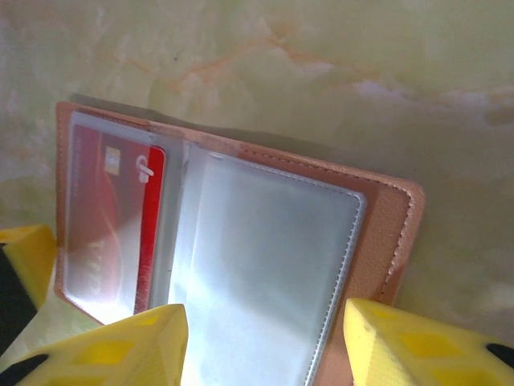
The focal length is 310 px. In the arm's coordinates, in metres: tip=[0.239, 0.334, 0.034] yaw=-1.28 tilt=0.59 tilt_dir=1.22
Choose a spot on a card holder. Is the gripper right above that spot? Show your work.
Card holder: pixel (271, 235)
Spot straight below the gripper: (285, 297)
Offset right in the image: about -0.004 m
Offset up in the image: about 0.021 m
Image right, in the arm's axes = (cos(yaw), sin(yaw)) = (cos(-1.28), sin(-1.28)) = (0.287, -0.958)
Image up, in the arm's axes = (-sin(yaw), cos(yaw)) = (0.958, 0.287)
Move = offset right * image right + offset up * image up = -0.004 * (0.287, -0.958) + 0.021 * (0.958, 0.287) = (0.019, 0.010) m
Target = tip + move = (0.239, 0.334) + (0.019, 0.010) = (0.258, 0.344) m
Distance to move = sqrt(0.019^2 + 0.010^2) = 0.021 m
Lined up (within 0.02 m)? 0.021 >= 0.02, so no
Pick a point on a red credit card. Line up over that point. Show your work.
Red credit card: pixel (115, 184)
Spot straight below the gripper: (285, 297)
Offset right in the image: about -0.075 m
Offset up in the image: about 0.038 m
Image right, in the arm's axes = (cos(yaw), sin(yaw)) = (cos(-1.28), sin(-1.28)) = (0.287, -0.958)
Image up, in the arm's axes = (-sin(yaw), cos(yaw)) = (0.958, 0.287)
Move = offset right * image right + offset up * image up = -0.075 * (0.287, -0.958) + 0.038 * (0.958, 0.287) = (0.015, 0.083) m
Target = tip + move = (0.239, 0.334) + (0.015, 0.083) = (0.254, 0.417) m
Distance to move = sqrt(0.015^2 + 0.083^2) = 0.084 m
Lined up before moving (within 0.02 m)? 0.084 >= 0.02, so no
